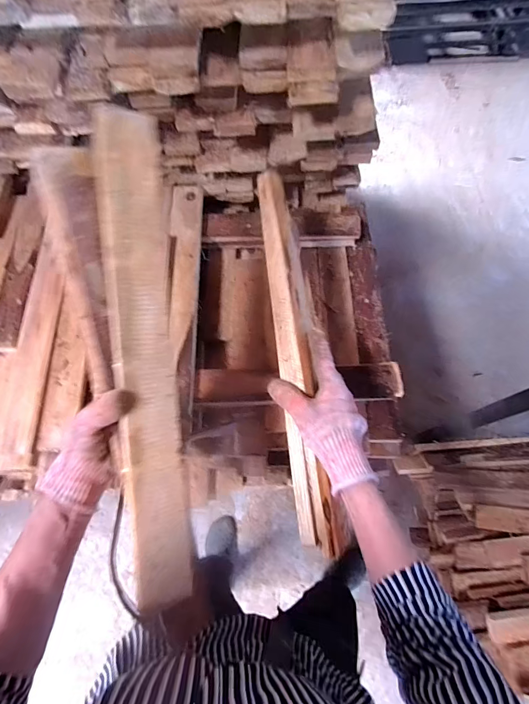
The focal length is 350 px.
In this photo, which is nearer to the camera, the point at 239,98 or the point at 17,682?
the point at 17,682

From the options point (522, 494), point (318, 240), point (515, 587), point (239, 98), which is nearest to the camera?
point (239, 98)

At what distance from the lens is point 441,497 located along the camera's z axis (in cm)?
94.7

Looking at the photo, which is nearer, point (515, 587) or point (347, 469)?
point (347, 469)

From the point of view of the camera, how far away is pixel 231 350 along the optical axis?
616 millimetres

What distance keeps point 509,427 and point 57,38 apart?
5.437ft

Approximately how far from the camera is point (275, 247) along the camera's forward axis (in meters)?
0.471

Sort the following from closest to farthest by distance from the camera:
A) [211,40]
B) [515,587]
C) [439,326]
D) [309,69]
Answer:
[309,69]
[211,40]
[515,587]
[439,326]

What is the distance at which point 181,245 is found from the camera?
61.8 centimetres

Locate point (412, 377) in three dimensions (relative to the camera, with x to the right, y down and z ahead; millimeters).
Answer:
(591, 103, 1399)

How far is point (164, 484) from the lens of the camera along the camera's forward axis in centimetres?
35.4

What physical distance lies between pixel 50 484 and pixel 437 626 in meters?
0.387

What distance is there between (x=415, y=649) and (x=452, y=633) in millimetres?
35

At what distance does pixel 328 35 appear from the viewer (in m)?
0.478

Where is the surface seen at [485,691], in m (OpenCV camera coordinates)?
(0.168, 0.259, 0.267)

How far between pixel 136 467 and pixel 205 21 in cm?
51.9

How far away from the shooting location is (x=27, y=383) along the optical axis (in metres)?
0.510

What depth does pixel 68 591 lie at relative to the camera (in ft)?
3.812

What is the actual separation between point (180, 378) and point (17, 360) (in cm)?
24.6

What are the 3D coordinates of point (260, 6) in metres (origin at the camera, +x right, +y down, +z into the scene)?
(-0.004, -0.411, 0.416)

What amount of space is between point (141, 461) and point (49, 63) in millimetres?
537

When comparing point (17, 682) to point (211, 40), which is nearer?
point (17, 682)

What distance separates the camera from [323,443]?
377mm
